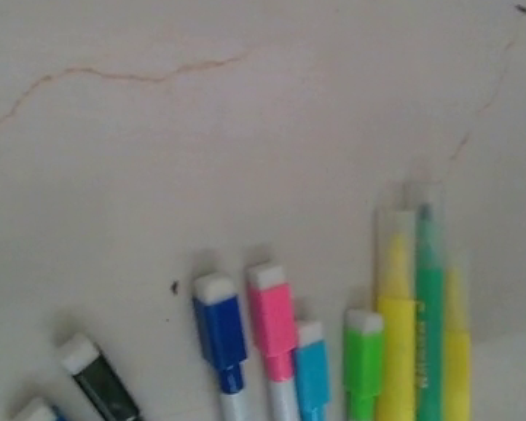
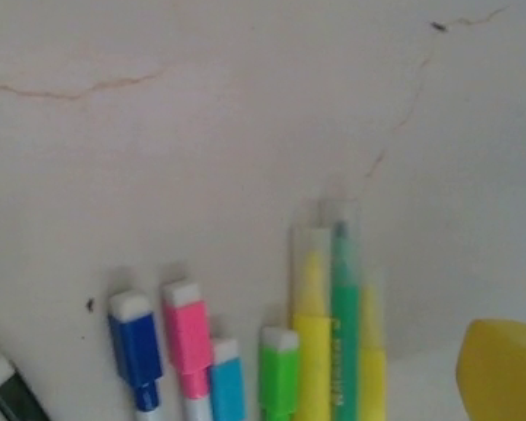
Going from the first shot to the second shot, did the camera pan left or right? right
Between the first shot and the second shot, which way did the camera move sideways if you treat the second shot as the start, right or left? left
